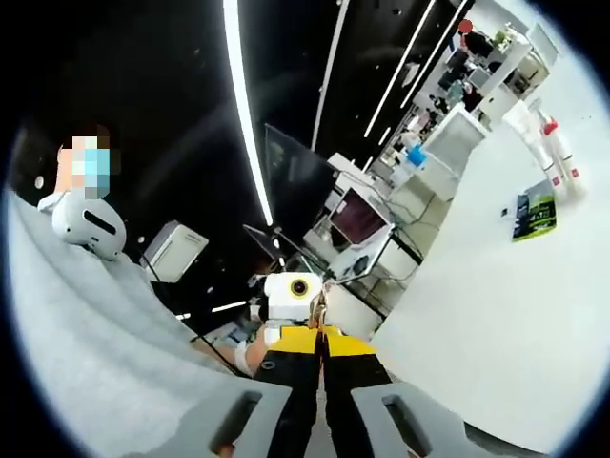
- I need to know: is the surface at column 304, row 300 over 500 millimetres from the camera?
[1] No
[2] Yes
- 1
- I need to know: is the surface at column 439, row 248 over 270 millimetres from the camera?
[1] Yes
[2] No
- 1
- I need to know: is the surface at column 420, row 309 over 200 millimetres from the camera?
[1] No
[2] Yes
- 2
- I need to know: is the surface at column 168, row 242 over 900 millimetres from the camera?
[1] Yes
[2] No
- 1
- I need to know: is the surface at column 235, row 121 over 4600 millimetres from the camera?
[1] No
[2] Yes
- 1
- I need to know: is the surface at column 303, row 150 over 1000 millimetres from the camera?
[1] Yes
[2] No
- 2
